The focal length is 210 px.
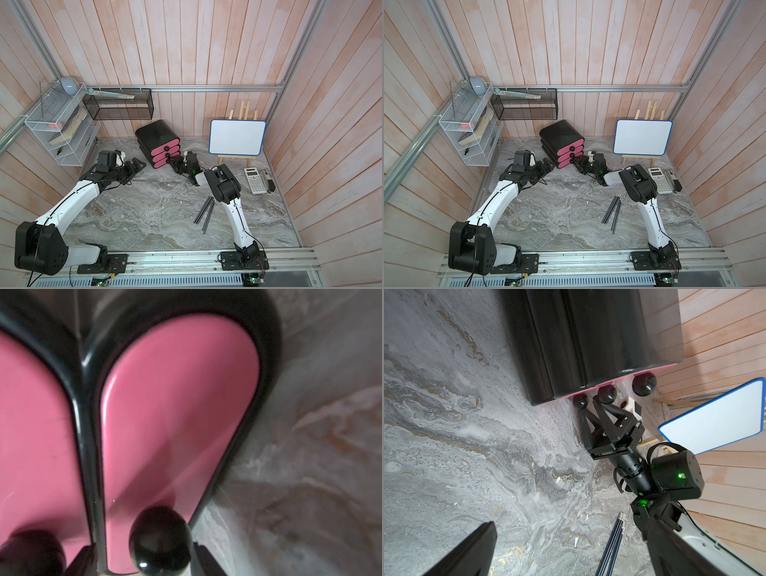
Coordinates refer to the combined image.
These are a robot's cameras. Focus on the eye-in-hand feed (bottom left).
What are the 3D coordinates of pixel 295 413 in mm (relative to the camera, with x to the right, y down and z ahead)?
(31, -6, 76)

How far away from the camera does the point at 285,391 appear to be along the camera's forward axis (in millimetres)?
79

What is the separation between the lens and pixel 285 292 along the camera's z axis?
0.07 m

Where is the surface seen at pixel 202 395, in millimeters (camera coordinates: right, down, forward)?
(3, -11, 67)

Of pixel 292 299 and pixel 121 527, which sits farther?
pixel 121 527

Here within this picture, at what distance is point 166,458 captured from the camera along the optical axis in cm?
8.0

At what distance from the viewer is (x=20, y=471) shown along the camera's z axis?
5.9cm

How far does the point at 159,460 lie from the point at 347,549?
57mm

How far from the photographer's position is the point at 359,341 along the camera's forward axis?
0.06m

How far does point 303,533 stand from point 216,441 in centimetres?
3.8

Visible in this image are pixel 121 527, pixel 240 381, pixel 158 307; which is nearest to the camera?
pixel 158 307

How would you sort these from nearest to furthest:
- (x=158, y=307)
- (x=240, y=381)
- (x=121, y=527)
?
(x=158, y=307)
(x=240, y=381)
(x=121, y=527)

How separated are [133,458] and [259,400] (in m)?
0.05

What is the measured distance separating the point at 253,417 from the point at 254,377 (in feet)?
0.07

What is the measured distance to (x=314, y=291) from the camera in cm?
6.8

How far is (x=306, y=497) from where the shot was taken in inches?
2.97

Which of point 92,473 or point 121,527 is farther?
point 121,527

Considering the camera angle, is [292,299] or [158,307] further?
[292,299]

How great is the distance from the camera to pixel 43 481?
0.07 m

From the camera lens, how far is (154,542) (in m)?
0.09

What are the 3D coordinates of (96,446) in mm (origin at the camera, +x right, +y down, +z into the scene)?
(-31, 4, 64)

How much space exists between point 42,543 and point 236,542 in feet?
0.29

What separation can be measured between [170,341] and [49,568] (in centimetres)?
9.2
